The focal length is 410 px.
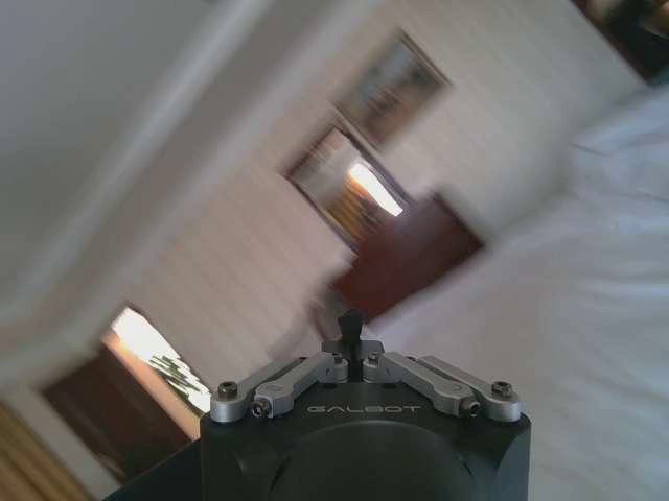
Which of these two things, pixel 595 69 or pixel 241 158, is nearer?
pixel 595 69

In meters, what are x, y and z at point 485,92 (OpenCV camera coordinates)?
(1.014, -1.058, 2.661)

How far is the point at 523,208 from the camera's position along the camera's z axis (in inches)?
107.98

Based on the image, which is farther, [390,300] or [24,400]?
[24,400]

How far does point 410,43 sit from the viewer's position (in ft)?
8.91

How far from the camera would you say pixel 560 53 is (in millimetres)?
2497

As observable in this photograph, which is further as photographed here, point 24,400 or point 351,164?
point 24,400

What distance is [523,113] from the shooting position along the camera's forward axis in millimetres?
2619

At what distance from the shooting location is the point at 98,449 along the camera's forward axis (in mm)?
3596

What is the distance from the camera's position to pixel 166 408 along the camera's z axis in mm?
3720

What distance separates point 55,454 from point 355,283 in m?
3.18

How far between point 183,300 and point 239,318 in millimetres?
530

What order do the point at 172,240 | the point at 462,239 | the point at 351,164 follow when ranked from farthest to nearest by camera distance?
1. the point at 172,240
2. the point at 351,164
3. the point at 462,239

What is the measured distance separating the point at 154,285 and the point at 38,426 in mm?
1661

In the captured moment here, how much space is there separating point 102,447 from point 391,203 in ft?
10.74

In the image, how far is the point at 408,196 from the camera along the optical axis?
288.8 cm

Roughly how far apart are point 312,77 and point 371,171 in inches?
30.87

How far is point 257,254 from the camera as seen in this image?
324.5cm

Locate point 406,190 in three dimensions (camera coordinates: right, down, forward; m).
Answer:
(0.537, -0.449, 2.893)

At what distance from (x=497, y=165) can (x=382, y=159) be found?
767 mm

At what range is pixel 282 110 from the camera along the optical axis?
117.42 inches

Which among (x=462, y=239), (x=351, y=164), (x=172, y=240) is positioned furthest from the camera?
(x=172, y=240)

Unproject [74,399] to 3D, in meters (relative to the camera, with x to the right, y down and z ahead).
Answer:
(-2.294, 1.307, 3.666)
